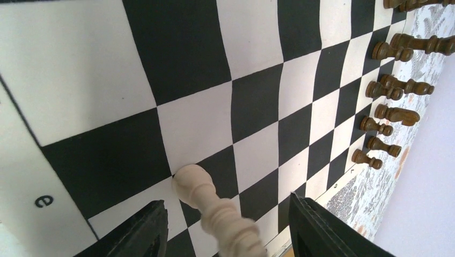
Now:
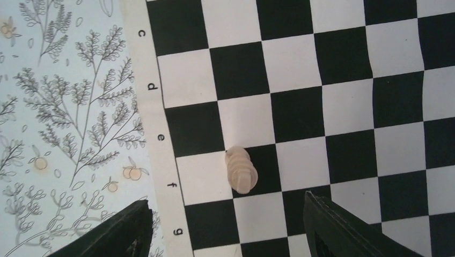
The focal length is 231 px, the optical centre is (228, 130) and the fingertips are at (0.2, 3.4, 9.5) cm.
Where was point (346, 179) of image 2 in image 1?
[290, 156]
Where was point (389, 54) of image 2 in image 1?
[334, 21]
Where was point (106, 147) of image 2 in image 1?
out of view
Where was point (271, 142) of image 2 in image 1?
[228, 144]
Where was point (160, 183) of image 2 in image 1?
out of view
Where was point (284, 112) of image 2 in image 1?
[242, 104]
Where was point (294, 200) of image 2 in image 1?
[250, 197]
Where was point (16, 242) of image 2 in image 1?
out of view
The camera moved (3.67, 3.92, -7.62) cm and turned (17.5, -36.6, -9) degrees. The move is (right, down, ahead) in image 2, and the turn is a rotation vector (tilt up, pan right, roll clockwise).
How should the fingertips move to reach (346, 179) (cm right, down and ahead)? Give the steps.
Match in image 1: (290, 156)
Lens distortion: small
Corrected for the turn = (290, 156) rotated by (-17.5, 36.6, 9) degrees = (530, 311)
Disparity in x = 530 - 346 = 184 px
Pixels from centre = 530 - 228 = 302 px
Depth = (focal length × move right - pixels from centre × move ahead) / disparity = (231 × 3.67 - 302 × (-7.62)) / 184 = (847.77 - (-2301.24)) / 184 = 3149.01 / 184 = 17.1 cm
Right of the camera = (x - centre x) × depth / focal length = (346 - 228) × 17.1 / 231 = 8.7 cm
Down from the camera = (y - centre y) × depth / focal length = (179 - 130) × 17.1 / 231 = 3.6 cm
Offset = (right, down, depth) - fingertips = (8.7, 3.6, 17.1) - (0.2, 3.4, 9.5) = (8.5, 0.2, 7.6) cm
Would closing now pinch that exact spot? no
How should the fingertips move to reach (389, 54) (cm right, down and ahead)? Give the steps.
Match in image 1: (334, 21)
Lens distortion: small
Corrected for the turn = (334, 21) rotated by (-17.5, 36.6, 9) degrees = (634, 93)
Disparity in x = 634 - 389 = 245 px
Pixels from centre = 634 - 228 = 406 px
Depth = (focal length × move right - pixels from centre × move ahead) / disparity = (231 × 3.67 - 406 × (-7.62)) / 245 = (847.77 - (-3093.72)) / 245 = 3941.49 / 245 = 16.1 cm
Right of the camera = (x - centre x) × depth / focal length = (389 - 228) × 16.1 / 231 = 11.2 cm
Down from the camera = (y - centre y) × depth / focal length = (54 - 130) × 16.1 / 231 = -5.3 cm
Offset = (right, down, depth) - fingertips = (11.2, -5.3, 16.1) - (0.2, 3.4, 9.5) = (11.0, -8.7, 6.6) cm
Would closing now pinch that exact spot? no
